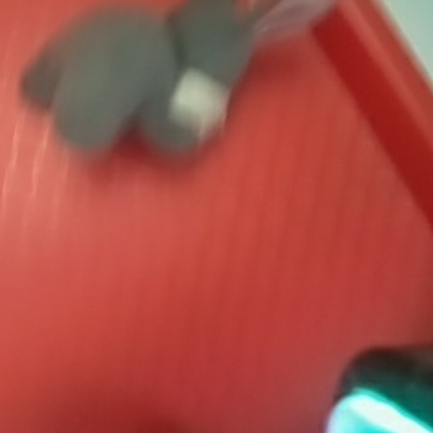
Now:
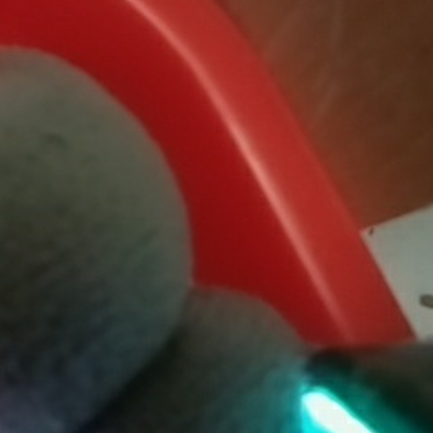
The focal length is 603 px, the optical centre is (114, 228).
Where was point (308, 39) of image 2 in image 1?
out of view
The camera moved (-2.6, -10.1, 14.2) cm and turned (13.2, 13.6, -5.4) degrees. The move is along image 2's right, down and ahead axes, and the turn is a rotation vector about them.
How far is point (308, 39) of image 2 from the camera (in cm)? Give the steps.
In image 1: out of view, so can't triangulate
Estimated depth: about 7.0 cm
